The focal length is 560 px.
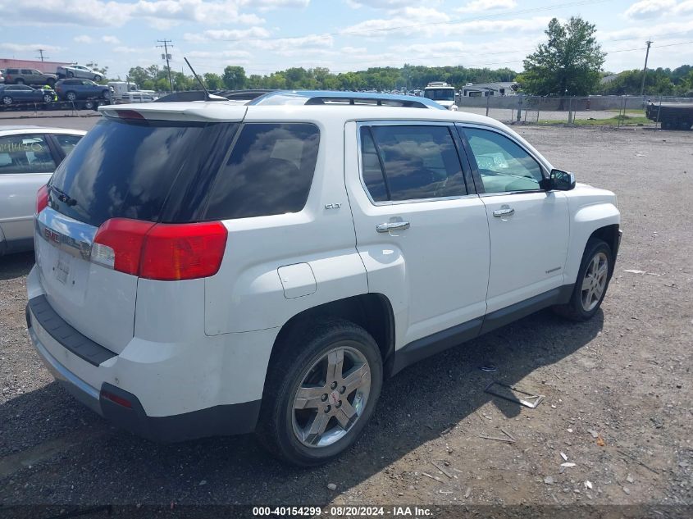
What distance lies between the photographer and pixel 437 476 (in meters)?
3.10

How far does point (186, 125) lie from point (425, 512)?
7.39 feet

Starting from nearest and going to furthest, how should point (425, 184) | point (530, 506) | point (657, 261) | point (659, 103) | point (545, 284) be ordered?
point (530, 506) < point (425, 184) < point (545, 284) < point (657, 261) < point (659, 103)

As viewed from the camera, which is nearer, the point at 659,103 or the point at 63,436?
the point at 63,436

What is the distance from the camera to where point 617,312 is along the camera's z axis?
5.52m

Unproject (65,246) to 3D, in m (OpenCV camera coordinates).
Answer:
(-1.44, -0.07, 2.88)

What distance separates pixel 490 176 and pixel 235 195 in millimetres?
2174

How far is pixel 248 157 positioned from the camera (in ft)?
8.98

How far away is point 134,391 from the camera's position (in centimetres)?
250

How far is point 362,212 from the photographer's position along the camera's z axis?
3.09 meters

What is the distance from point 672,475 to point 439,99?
3480 centimetres

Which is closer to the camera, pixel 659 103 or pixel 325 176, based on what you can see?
pixel 325 176

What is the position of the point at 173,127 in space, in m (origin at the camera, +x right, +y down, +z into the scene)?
(-0.84, -0.64, 2.73)

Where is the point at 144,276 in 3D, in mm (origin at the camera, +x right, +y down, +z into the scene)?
(-880, 75, 2451)

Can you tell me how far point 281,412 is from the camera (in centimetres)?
286

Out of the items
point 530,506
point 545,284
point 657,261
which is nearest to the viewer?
point 530,506

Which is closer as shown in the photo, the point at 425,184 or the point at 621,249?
the point at 425,184

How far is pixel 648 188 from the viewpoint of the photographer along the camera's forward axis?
41.4 ft

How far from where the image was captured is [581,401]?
12.8ft

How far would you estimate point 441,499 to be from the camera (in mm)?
2926

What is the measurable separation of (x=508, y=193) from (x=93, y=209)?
9.26 feet

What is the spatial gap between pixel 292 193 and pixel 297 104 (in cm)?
58

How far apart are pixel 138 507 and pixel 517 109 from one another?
42.1m
